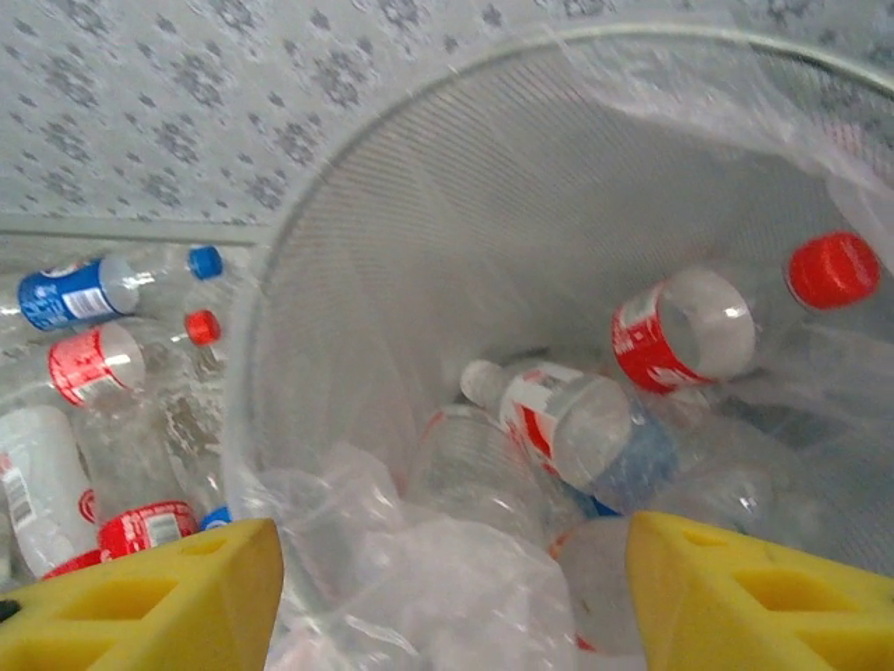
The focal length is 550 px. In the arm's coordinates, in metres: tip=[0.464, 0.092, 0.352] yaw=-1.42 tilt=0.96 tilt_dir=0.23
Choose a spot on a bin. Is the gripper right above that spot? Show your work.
Bin: pixel (419, 210)
Spot straight below the gripper: (477, 575)
Gap right in the picture ≈ -0.025 m
Gap up in the picture ≈ 0.166 m
Picture right, in the arm's axes = (cos(yaw), sin(yaw)) = (cos(-1.42), sin(-1.42)) = (0.150, -0.989)
Picture up, in the arm's axes = (-sin(yaw), cos(yaw)) = (0.989, 0.150)
Move = gap right × picture right + gap up × picture up = -0.025 × (0.150, -0.989) + 0.166 × (0.989, 0.150) = (0.160, 0.050) m
Goal = tip + move = (0.464, 0.092) + (0.160, 0.050) = (0.624, 0.142) m
Distance to move = √(0.160² + 0.050²) = 0.168 m
Lined up (within 0.02 m)? 0.168 ≥ 0.02, so no
